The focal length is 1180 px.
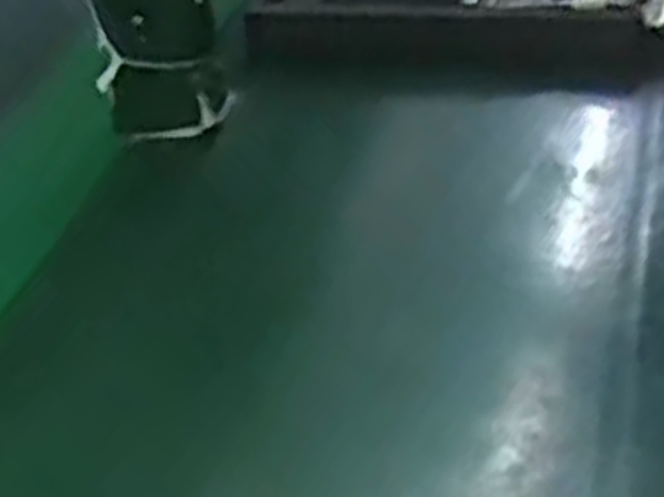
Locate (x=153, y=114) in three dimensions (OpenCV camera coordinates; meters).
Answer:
(-0.118, -0.088, 0.793)

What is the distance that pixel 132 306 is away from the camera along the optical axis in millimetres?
969

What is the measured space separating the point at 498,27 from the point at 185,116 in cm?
25.0

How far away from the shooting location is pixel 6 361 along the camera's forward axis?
0.995 m

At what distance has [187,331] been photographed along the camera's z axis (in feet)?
3.185

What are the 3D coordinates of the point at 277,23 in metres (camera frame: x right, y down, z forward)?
(-0.040, -0.165, 0.887)

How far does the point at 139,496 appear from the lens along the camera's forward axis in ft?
3.390

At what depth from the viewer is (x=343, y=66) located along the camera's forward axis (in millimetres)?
890

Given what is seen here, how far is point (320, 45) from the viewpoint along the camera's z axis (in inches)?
34.95

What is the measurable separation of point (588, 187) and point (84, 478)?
0.527m

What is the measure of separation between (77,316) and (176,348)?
86mm

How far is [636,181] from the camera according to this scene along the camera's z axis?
747 millimetres

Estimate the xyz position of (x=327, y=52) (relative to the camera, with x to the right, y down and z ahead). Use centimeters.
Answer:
(-0.3, -14.5, 88.7)

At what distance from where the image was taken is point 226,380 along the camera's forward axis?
3.242ft

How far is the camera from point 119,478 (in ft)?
3.381
